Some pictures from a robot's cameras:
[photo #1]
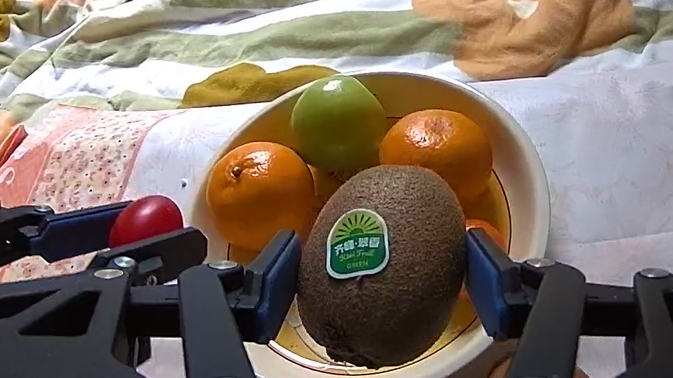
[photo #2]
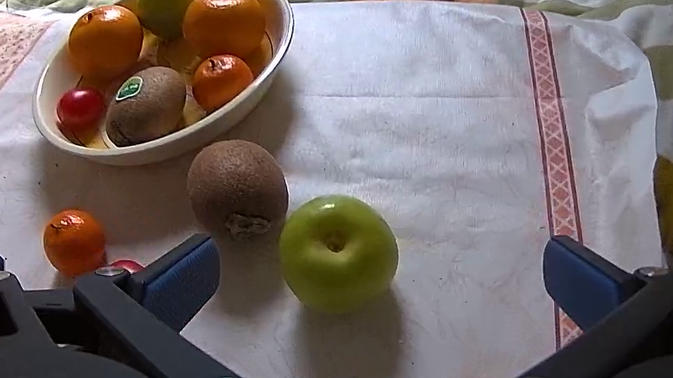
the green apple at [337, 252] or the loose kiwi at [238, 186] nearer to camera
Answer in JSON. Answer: {"estimate": "green apple"}
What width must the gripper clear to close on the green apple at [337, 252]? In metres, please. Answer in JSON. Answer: {"estimate_m": 0.050}
